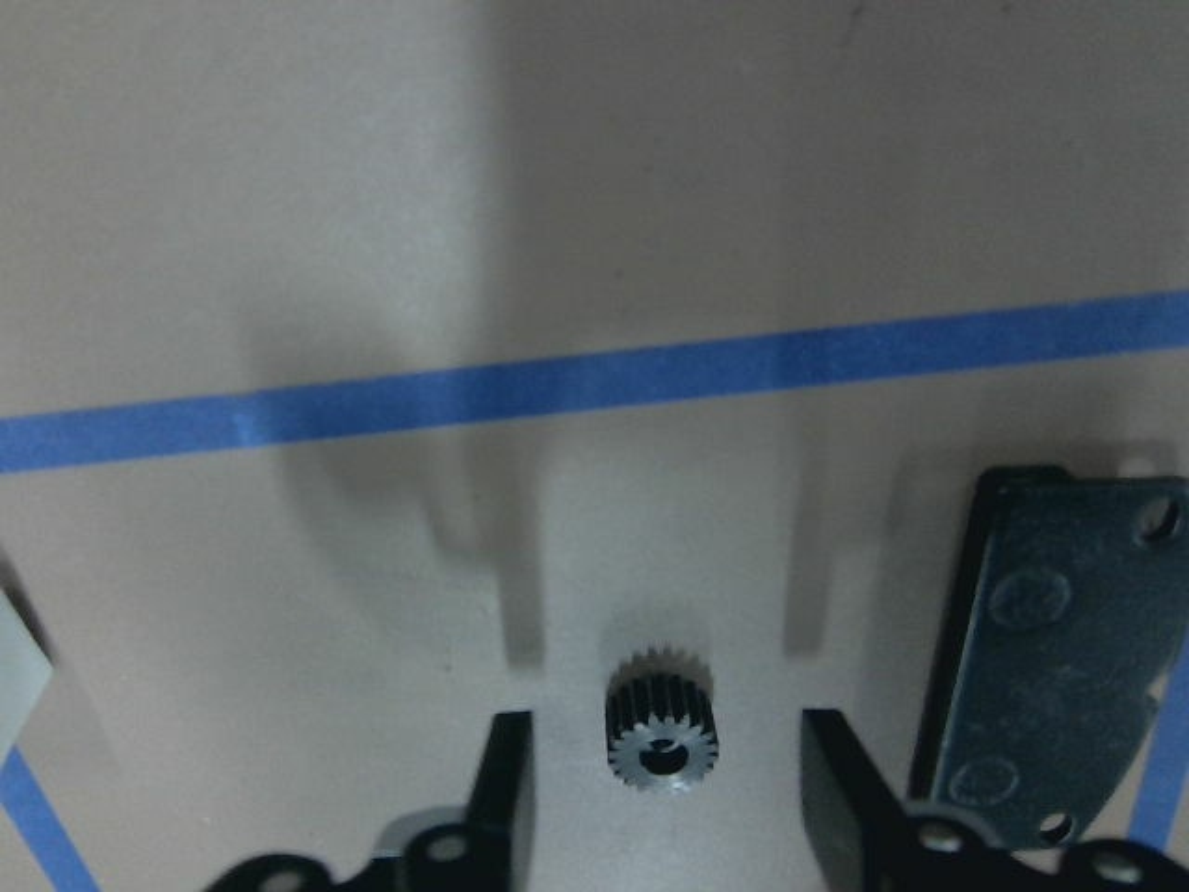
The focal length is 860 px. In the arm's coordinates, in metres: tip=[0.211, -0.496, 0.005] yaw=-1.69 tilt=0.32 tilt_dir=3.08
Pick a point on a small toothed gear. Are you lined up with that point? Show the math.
Small toothed gear: pixel (660, 729)
Spot straight below the gripper: (664, 744)
Error right in the picture ≈ 0.000 m
Error up in the picture ≈ 0.003 m
Picture right, in the arm's axes = (cos(yaw), sin(yaw)) = (cos(-1.69), sin(-1.69)) = (-0.119, -0.993)
Picture up, in the arm's axes = (-sin(yaw), cos(yaw)) = (0.993, -0.119)
Move = error right × picture right + error up × picture up = 0.000 × (-0.119, -0.993) + 0.003 × (0.993, -0.119) = (0.003, 0.000) m
New position = tip + move = (0.211, -0.496) + (0.003, 0.000) = (0.214, -0.496) m
Length of the move = √(0.003² + 0.000²) = 0.003 m
Lined up (within 0.02 m)? 0.003 < 0.02, so yes
